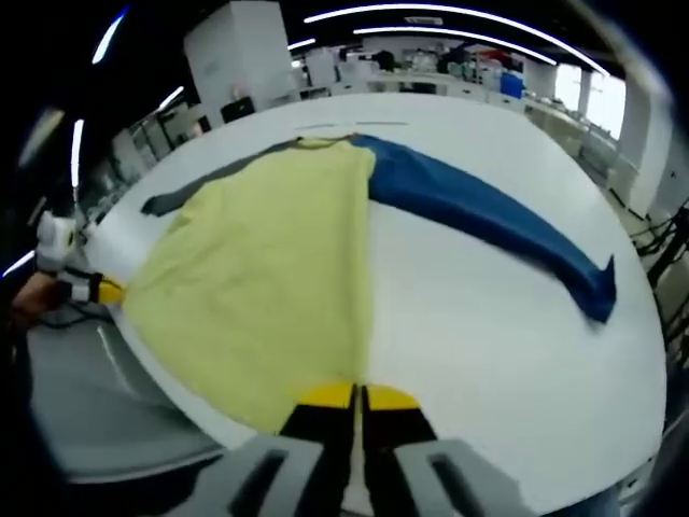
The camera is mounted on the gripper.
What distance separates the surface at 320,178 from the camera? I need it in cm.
26.6 centimeters
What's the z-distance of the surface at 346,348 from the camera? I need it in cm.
13.3 centimeters
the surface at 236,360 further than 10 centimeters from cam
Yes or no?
yes
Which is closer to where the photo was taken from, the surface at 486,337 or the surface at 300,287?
the surface at 486,337
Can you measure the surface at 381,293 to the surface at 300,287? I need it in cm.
6.1 centimeters
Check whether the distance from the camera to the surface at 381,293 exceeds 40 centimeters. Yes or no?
no
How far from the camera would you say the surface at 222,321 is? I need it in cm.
16.0 centimeters
